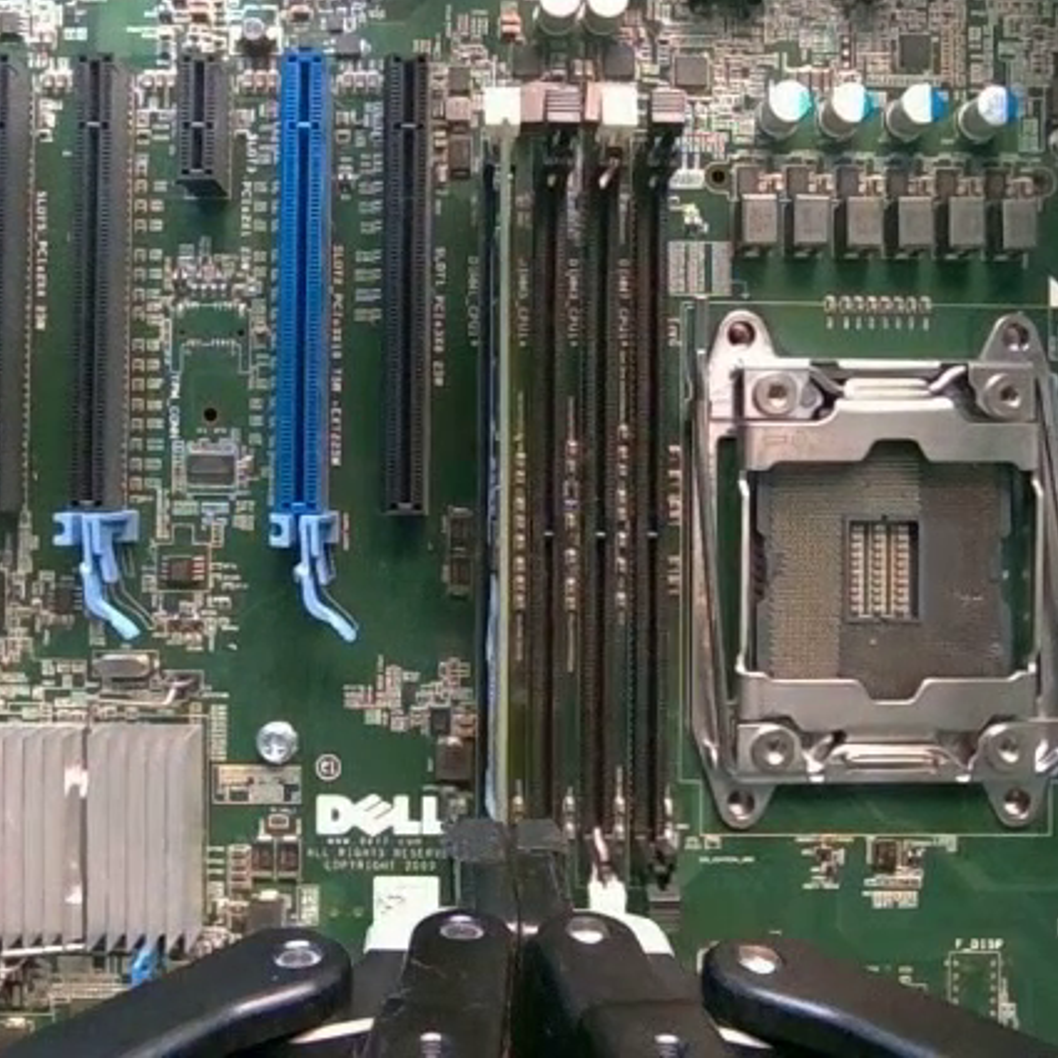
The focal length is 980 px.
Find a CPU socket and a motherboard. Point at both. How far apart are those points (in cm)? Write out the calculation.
CPU socket: pixel (867, 524), depth ≈ 19.7 cm
Motherboard: pixel (387, 359), depth ≈ 19.2 cm
Offset in the image plane ≈ 10.2 cm
Depth offset = 19.7 - 19.2 = 0.5 cm
Total distance = √(offset in the image plane² + depth offset²) = √(10.2² + 0.5²) = 10.2 cm
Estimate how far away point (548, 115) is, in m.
0.181
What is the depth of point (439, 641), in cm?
19.9
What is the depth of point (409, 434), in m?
0.192
